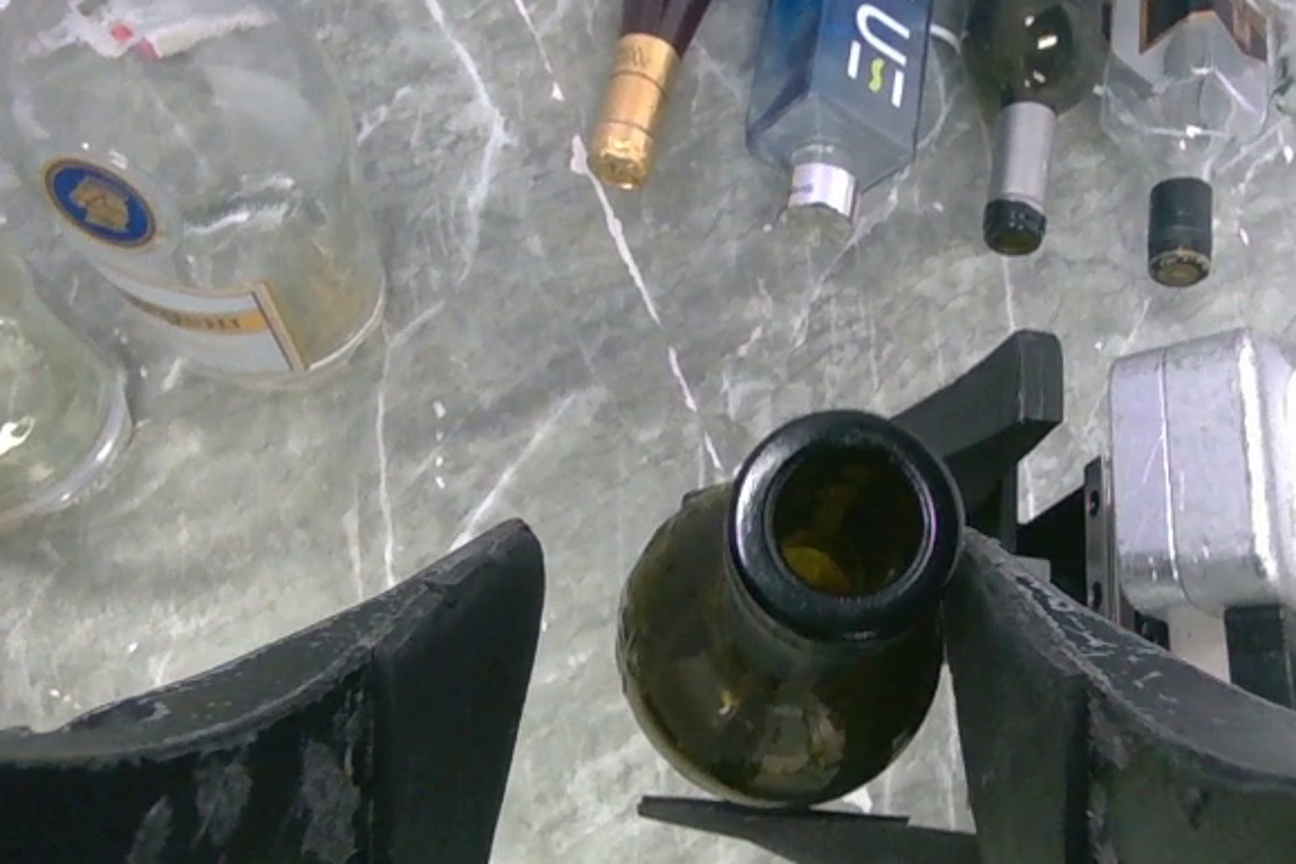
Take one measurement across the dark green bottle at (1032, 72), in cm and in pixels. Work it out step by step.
Real size ~ 6.6 cm
Edges: (968, 67), (1100, 78)
Size in pixels = sqrt((1100 - 968)**2 + (78 - 67)**2) = 132 px
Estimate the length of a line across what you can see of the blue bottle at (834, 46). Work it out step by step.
Real size ~ 7.5 cm
Edges: (763, 38), (925, 57)
Size in pixels = sqrt((925 - 763)**2 + (57 - 38)**2) = 163 px
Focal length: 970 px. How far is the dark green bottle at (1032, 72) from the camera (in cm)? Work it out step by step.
Distance from the camera = focal length * real size / size in pixels = 970 * 6.6 / 132 = 48.5 cm
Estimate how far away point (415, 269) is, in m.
0.411
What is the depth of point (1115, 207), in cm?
52.3
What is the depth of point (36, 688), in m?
0.332
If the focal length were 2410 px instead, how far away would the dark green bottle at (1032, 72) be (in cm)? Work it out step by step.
Distance from the camera = focal length * real size / size in pixels = 2410 * 6.6 / 132 = 120.5 cm
